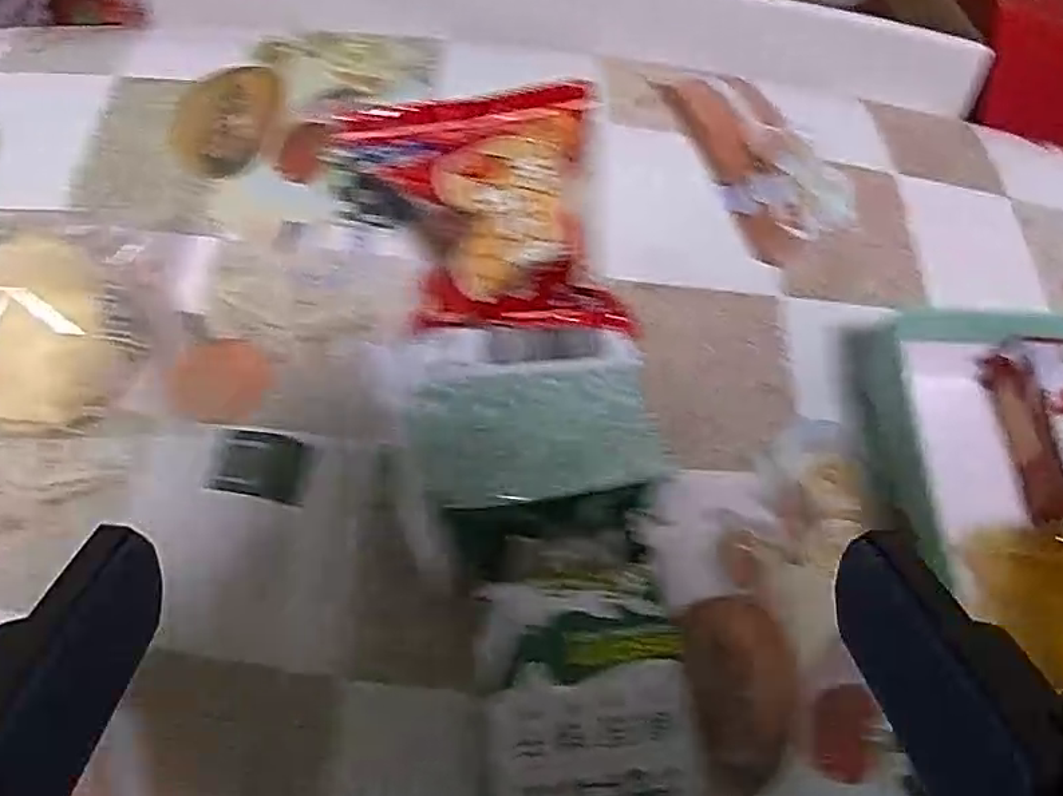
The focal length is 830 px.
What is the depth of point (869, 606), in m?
0.096
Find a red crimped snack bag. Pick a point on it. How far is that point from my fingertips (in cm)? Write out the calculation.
Where the fingertips would meet: pixel (491, 518), depth ≈ 13.1 cm
Red crimped snack bag: pixel (493, 171), depth ≈ 21.3 cm
Ahead = object depth - fingertip depth = 21.3 - 13.1 = 8.2 cm
Right of the fingertips ≈ 0.0 cm
Down from the fingertips ≈ -6.9 cm
Straight-line distance = √(ahead² + right² + down²) = √(8.2² + 0.0² + (-6.9)²) = 10.7 cm
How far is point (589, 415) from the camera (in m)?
0.199
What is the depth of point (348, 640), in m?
0.180
